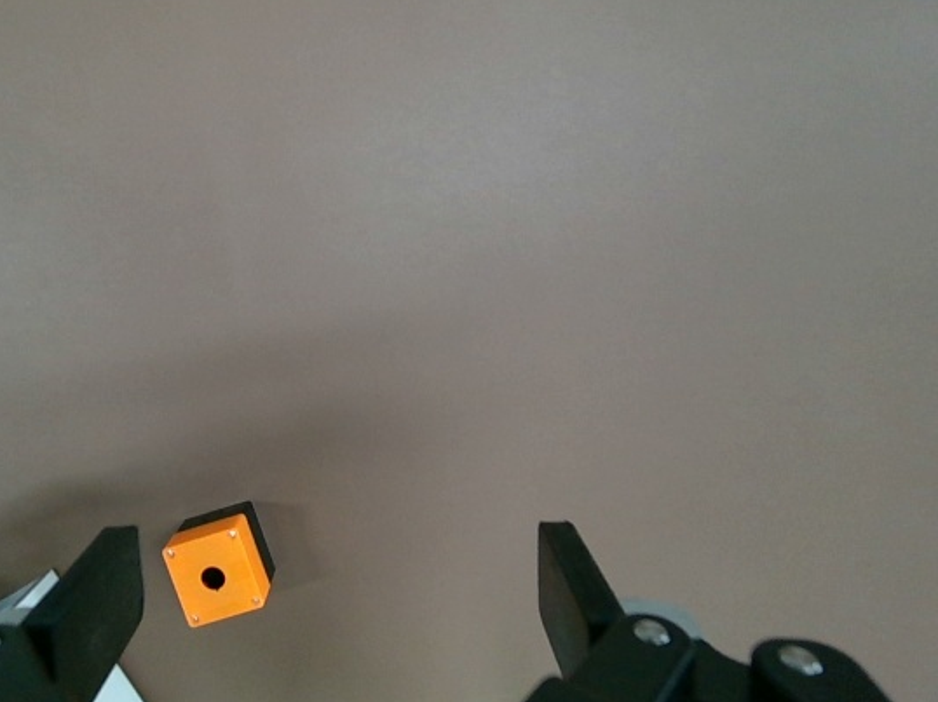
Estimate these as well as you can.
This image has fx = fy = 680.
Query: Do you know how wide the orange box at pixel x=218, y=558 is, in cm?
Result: about 8.7 centimetres
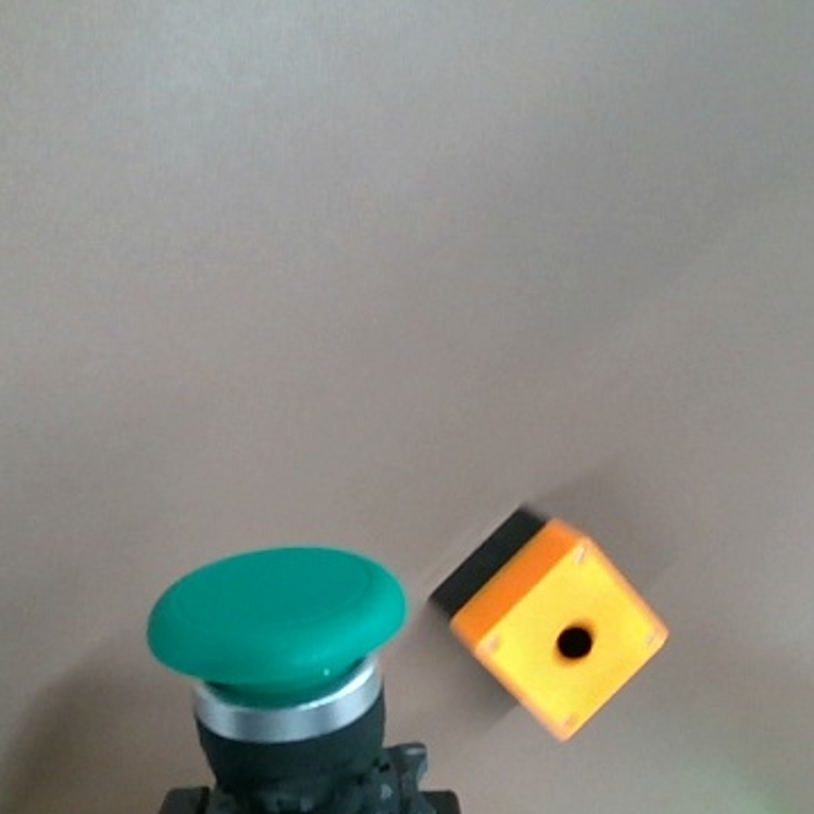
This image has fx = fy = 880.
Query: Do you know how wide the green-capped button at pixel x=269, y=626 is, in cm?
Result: about 3.8 centimetres
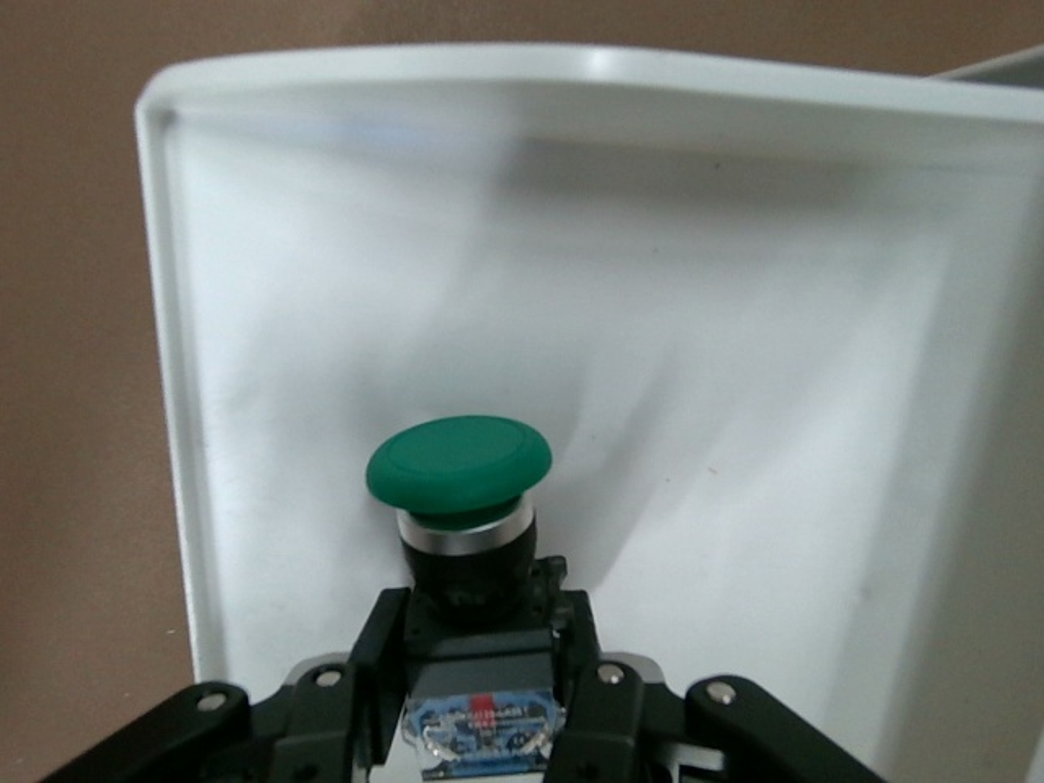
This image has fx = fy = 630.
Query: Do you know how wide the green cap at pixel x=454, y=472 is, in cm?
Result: about 3.8 centimetres
